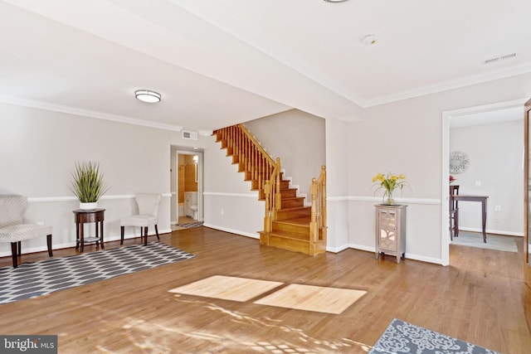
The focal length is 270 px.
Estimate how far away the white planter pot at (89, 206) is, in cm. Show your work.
Opposite edges: (79, 206), (97, 205)
Real size ≈ 31.4 cm
Size in pixels = √((97 − 79)² + (206 − 205)²) = 18 px
Distance = focal length × real size ÷ size in pixels = 270 × 31.4 ÷ 18 = 471.0 cm
